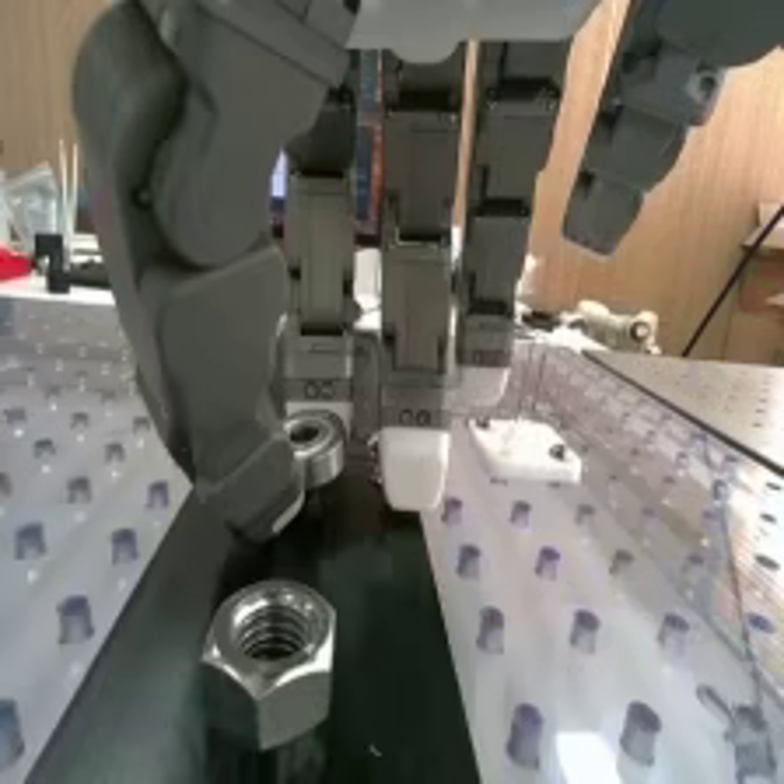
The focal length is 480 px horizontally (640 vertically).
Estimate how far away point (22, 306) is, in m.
0.346
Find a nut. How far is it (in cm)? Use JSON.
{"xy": [267, 649], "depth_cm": 7.8}
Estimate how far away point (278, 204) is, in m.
0.992
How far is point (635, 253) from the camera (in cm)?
275.0
